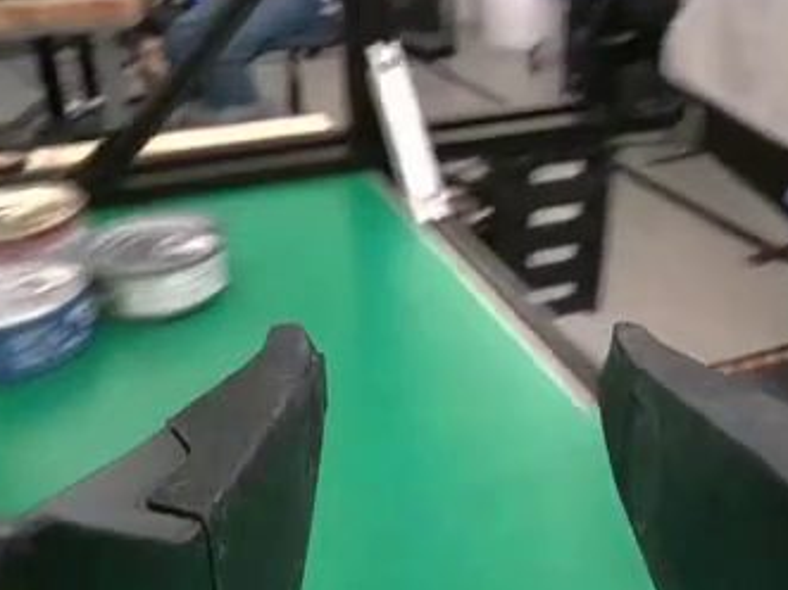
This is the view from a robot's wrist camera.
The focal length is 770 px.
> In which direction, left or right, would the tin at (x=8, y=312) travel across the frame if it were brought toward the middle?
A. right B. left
A
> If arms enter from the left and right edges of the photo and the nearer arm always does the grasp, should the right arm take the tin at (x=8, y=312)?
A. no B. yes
A
